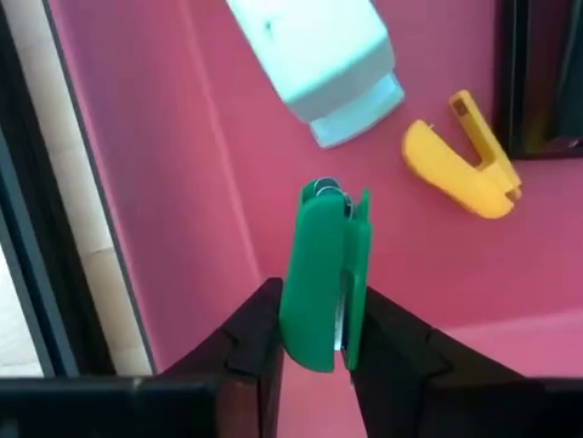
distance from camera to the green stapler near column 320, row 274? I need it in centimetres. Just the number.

8.1

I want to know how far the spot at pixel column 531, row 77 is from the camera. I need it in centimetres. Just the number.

11.3

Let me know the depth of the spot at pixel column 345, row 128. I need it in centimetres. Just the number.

13.4

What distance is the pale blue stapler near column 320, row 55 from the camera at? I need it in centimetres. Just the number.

9.0

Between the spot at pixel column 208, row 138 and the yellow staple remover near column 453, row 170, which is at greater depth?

spot at pixel column 208, row 138

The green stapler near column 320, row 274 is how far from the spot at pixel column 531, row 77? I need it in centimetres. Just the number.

8.6

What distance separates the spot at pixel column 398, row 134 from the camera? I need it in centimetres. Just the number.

14.2

